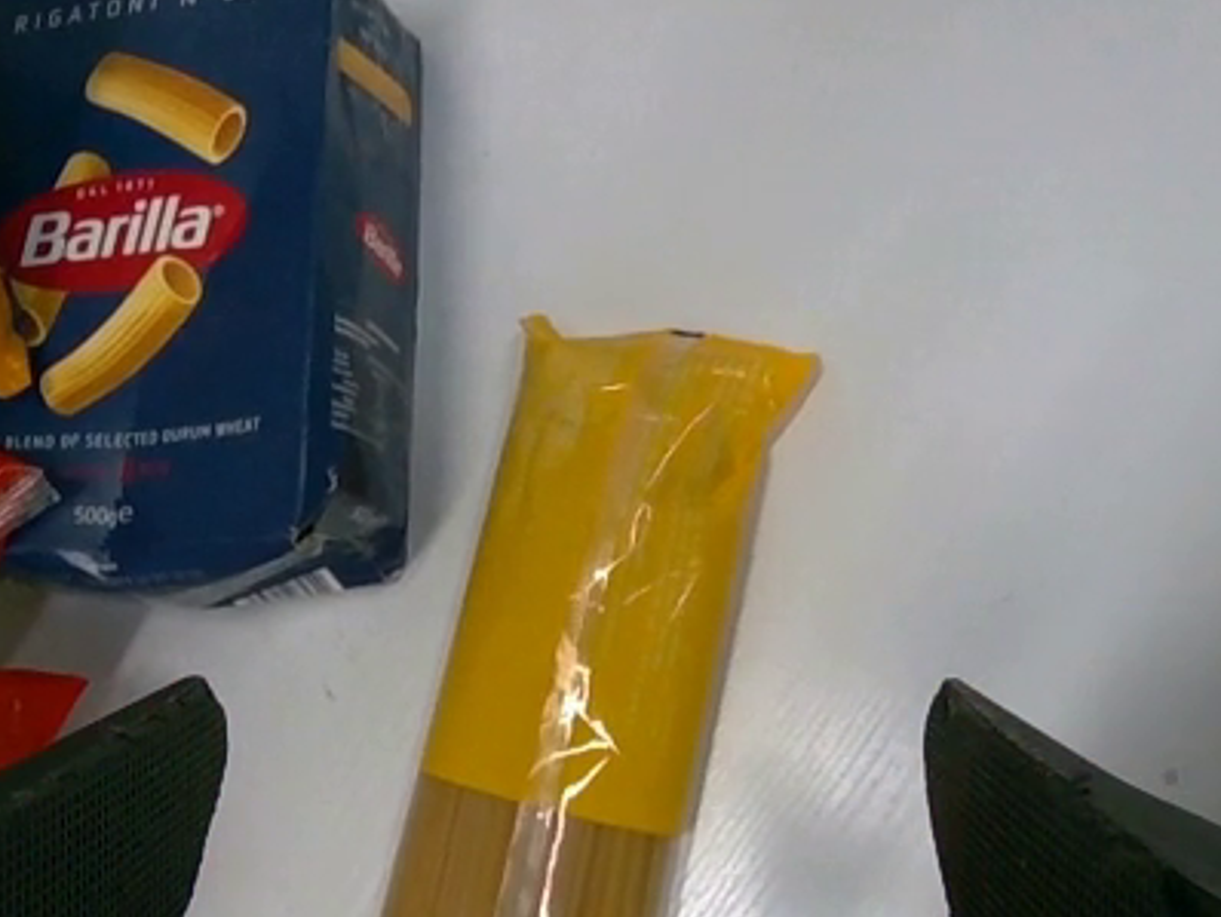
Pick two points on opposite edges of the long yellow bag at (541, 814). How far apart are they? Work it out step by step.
True size: about 7.7 cm
Opposite edges: (419, 784), (672, 847)
Size in the image = sqrt((672 - 419)^2 + (847 - 784)^2) = 261 px
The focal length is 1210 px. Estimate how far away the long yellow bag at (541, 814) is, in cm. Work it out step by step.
Distance from the camera = focal length * true size / size in the image = 1210 * 7.7 / 261 = 35.7 cm
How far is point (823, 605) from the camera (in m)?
0.355
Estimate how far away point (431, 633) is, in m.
0.388
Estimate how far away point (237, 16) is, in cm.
36.5
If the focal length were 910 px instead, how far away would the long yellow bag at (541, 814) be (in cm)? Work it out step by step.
Distance from the camera = focal length * true size / size in the image = 910 * 7.7 / 261 = 26.8 cm
